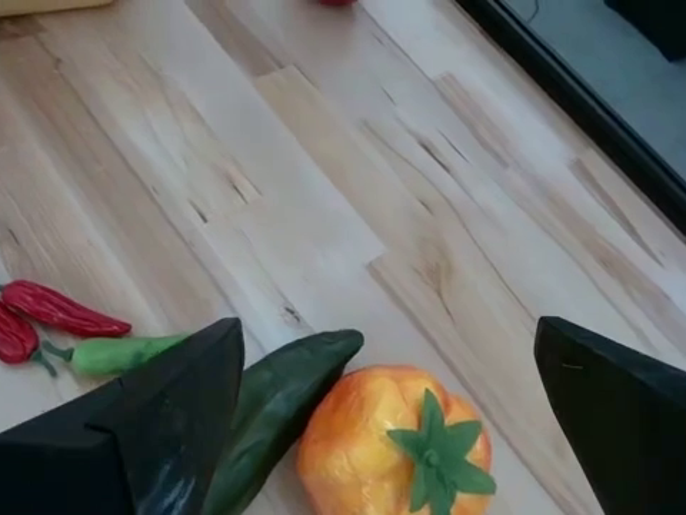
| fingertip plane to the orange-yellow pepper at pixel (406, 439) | 0.043 m |
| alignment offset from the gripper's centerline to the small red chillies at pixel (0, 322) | 0.165 m left / 0.041 m down |
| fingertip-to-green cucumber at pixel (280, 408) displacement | 0.042 m left / 0.078 m down / 0.073 m forward |
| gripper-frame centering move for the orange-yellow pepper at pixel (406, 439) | 0.010 m right / 0.068 m down |
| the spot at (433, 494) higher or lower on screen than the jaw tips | lower |
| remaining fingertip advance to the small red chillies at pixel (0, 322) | 0.083 m |
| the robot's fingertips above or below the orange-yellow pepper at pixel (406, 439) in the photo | above |
